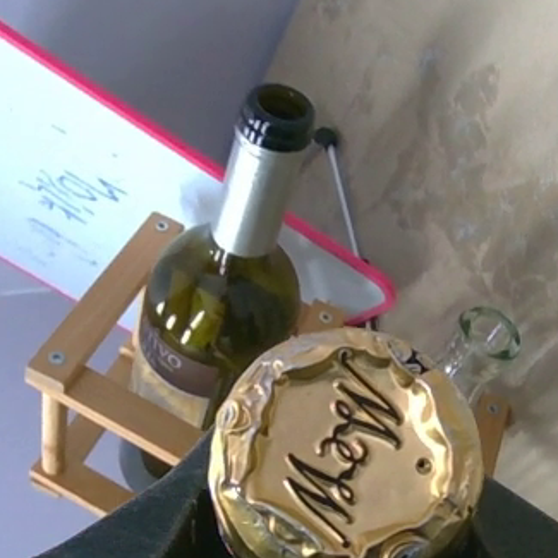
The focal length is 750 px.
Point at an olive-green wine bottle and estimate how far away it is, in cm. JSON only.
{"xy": [218, 303], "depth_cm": 33.3}
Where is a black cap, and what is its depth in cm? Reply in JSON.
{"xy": [275, 122], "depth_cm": 27.1}
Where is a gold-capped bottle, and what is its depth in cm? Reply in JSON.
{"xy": [345, 471], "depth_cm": 9.5}
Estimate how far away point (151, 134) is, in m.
0.383
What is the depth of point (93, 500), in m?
0.427
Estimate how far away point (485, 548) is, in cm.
8.3
